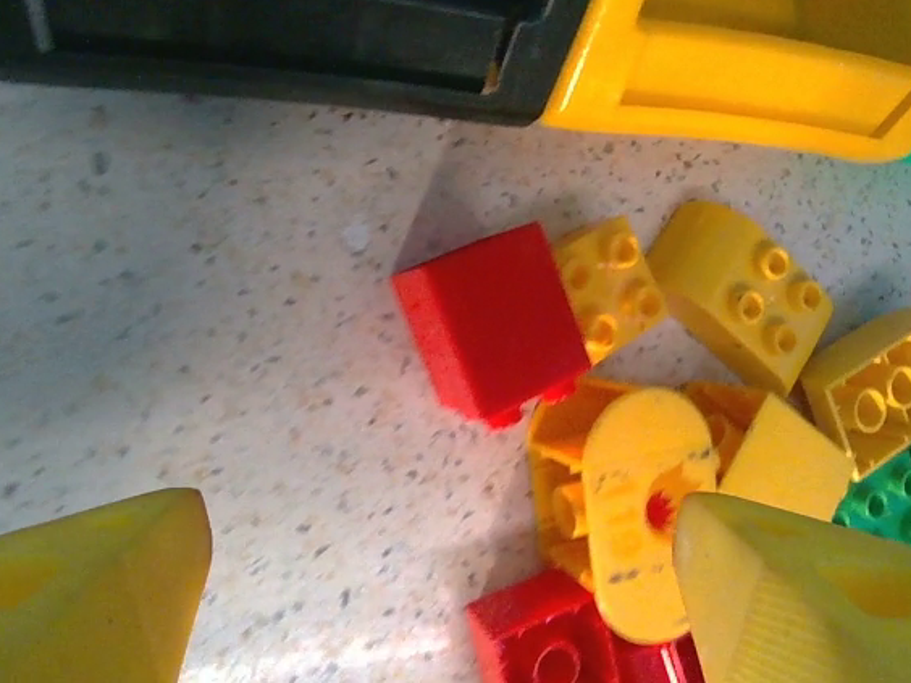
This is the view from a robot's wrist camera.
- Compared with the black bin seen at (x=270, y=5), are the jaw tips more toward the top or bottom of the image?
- bottom
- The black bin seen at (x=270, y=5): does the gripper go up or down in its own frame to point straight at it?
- up
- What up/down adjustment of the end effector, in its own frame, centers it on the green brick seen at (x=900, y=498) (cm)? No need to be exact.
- down 7 cm
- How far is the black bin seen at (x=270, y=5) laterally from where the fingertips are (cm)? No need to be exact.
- left 3 cm
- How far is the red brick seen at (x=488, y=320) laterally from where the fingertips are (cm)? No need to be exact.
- right 1 cm
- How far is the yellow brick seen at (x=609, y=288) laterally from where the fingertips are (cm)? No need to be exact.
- right 4 cm
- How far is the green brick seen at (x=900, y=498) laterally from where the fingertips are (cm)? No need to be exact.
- right 14 cm
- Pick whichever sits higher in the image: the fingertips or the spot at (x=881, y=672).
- the fingertips
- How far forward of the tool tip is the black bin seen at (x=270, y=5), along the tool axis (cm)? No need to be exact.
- 7 cm
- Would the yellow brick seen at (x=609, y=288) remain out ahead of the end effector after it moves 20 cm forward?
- no
